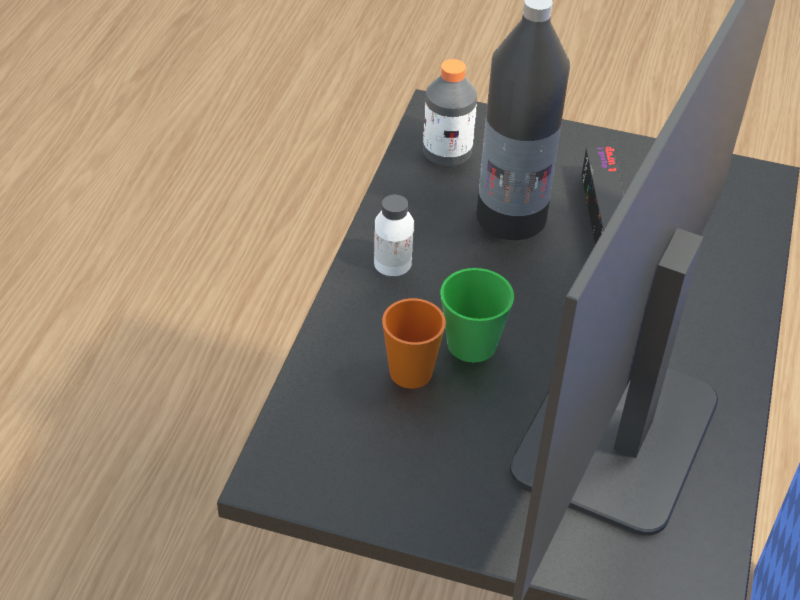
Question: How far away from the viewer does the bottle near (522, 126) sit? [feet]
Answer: 4.8

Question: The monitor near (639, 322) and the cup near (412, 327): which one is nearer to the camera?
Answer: monitor

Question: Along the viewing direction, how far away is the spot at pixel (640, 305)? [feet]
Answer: 3.8

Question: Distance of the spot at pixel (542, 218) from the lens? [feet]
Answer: 5.2

